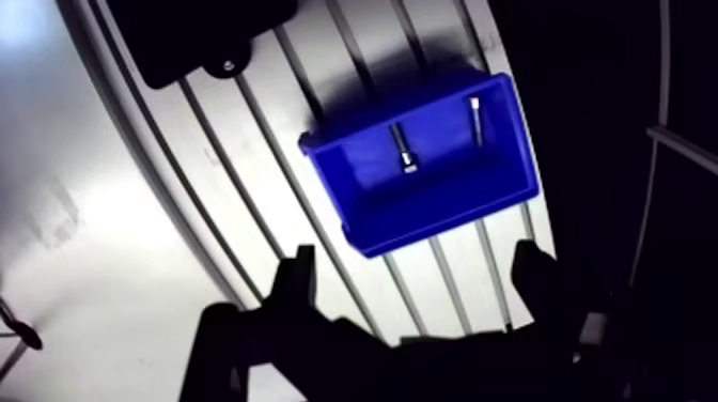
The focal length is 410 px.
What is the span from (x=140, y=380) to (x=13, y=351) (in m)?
0.237

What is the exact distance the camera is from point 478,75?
29.0 centimetres

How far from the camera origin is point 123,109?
353 mm

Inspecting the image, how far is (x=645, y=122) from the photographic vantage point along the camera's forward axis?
1.247 meters

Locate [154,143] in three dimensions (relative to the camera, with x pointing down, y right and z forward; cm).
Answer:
(-6.0, -18.4, 36.7)

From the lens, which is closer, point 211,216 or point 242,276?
point 211,216

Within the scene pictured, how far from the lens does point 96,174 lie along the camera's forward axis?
369mm

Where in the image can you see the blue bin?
[449, 203]

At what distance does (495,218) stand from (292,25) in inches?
10.38

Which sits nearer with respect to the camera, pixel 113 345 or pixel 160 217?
pixel 160 217

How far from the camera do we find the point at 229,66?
324 millimetres

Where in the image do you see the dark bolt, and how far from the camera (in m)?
[403, 148], 0.351 m

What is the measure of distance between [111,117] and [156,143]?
0.054 metres

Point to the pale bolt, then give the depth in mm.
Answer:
[475,113], 333 mm

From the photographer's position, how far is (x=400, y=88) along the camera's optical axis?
340mm

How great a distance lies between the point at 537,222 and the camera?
390mm

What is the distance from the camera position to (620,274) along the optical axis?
1552mm

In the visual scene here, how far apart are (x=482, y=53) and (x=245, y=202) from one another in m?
0.261

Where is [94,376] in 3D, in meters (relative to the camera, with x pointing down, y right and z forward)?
(0.271, -0.393, 0.518)

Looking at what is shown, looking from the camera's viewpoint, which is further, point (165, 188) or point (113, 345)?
point (113, 345)
